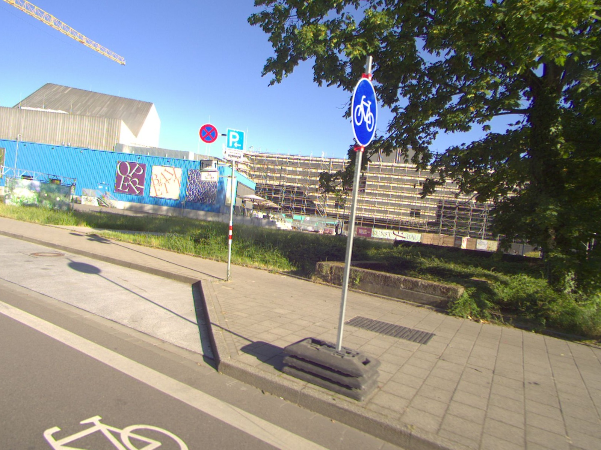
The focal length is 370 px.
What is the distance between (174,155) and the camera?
5819cm

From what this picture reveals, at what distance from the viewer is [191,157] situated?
58303 mm

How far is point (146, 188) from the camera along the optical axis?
52.4 meters

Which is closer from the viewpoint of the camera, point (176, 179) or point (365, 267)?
point (365, 267)

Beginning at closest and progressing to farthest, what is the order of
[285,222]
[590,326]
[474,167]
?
[590,326] < [474,167] < [285,222]

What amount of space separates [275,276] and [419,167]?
5.32 metres

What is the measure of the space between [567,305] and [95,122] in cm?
8341

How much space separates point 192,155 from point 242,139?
53.0 m

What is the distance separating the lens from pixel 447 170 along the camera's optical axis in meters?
9.23

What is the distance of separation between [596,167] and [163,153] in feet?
192

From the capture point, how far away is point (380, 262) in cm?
1136

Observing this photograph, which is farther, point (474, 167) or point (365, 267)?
point (365, 267)

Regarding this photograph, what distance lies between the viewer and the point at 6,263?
8232 millimetres

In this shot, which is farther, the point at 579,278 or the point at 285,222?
the point at 285,222

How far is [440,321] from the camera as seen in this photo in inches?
253

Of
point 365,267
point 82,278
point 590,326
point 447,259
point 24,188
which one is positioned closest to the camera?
point 590,326

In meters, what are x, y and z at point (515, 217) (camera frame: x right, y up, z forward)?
(4.59, 0.14, 8.04)

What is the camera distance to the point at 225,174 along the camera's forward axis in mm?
52350

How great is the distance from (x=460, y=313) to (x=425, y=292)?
82cm

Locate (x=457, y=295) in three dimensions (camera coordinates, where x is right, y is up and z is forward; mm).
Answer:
(3011, -1302, 7151)

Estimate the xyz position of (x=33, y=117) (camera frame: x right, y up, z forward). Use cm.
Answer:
(-5397, 2088, 7431)

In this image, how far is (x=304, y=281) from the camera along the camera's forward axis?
9.04 m

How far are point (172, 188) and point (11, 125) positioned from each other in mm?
48785
